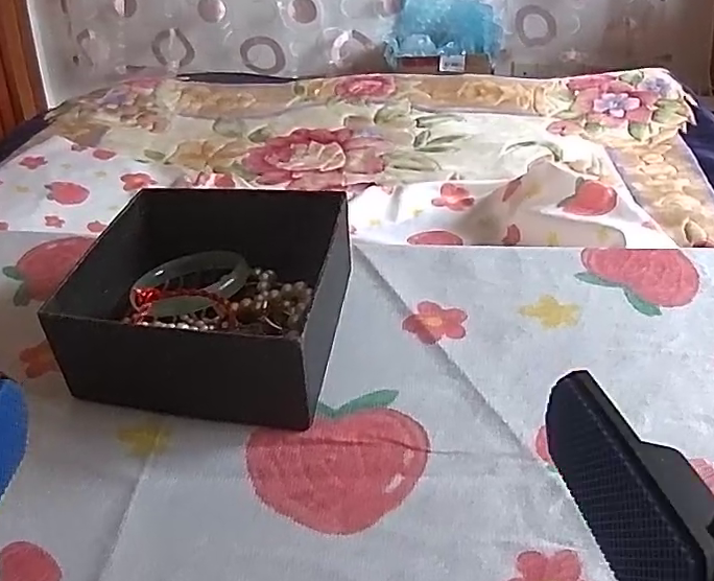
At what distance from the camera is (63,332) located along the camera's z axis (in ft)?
0.904

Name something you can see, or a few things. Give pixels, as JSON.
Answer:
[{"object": "green bangle", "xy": [192, 276]}]

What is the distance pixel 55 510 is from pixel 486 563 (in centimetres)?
18.0

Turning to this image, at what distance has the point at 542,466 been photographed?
26.6 cm

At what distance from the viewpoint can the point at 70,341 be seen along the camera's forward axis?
10.94 inches

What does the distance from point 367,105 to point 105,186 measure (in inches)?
23.19

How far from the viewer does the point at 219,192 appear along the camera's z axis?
0.361m

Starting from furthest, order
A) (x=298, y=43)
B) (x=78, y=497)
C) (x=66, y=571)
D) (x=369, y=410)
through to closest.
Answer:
(x=298, y=43) > (x=369, y=410) > (x=78, y=497) > (x=66, y=571)

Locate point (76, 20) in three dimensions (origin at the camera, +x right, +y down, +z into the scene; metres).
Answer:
(-1.021, -0.973, 2.044)

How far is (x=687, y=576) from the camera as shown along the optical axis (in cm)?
6.6

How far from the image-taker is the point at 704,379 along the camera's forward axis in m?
0.294

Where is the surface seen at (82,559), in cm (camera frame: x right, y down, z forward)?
(-10.7, 11.4, 23.0)

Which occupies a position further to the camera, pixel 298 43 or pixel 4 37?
pixel 298 43

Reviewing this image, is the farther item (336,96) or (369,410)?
(336,96)

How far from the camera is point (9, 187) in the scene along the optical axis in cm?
97.3

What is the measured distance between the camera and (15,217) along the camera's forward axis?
2.963 feet

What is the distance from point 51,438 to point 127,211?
0.454 ft

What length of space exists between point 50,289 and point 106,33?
2.052 m
